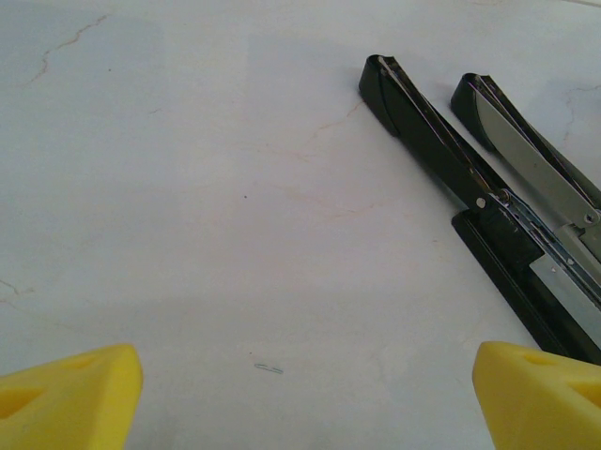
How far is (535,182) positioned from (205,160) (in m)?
0.220

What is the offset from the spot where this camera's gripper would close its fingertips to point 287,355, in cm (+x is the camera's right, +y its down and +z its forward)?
(-0.7, 2.4, 7.0)

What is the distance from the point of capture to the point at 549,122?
0.325 meters

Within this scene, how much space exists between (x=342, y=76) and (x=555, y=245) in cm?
19.8

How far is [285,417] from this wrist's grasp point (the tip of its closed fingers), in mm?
72

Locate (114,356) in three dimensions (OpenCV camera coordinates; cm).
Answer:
(-4.3, 3.0, 8.4)

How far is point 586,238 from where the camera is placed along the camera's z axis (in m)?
0.228

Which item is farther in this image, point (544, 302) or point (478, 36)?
point (478, 36)

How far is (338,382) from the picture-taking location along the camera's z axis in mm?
162

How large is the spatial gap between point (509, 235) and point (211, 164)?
17.1cm

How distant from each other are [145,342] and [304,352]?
0.226 feet

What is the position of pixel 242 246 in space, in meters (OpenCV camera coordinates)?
(-0.030, 0.011, 0.191)

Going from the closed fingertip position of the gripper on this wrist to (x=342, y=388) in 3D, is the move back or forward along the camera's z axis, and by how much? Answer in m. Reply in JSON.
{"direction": "forward", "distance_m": 0.067}

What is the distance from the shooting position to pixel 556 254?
187 millimetres

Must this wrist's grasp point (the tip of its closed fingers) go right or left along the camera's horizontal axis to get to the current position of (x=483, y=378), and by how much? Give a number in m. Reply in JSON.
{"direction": "right", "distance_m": 0.043}

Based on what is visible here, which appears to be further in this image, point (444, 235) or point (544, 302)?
point (444, 235)

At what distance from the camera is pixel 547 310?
186 mm

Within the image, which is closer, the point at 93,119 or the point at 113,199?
the point at 113,199

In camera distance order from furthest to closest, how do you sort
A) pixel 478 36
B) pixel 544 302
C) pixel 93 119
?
1. pixel 478 36
2. pixel 93 119
3. pixel 544 302

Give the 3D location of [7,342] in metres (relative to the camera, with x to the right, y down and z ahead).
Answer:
(-0.117, 0.047, 0.145)

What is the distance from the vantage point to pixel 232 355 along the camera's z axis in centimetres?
15.9

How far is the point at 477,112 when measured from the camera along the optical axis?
0.282m

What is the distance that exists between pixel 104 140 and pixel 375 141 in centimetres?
17.3

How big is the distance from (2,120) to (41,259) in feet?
0.323

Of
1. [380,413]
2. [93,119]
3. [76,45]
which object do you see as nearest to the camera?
[380,413]

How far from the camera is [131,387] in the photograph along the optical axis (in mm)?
91

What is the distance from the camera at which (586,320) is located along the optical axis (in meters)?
0.176
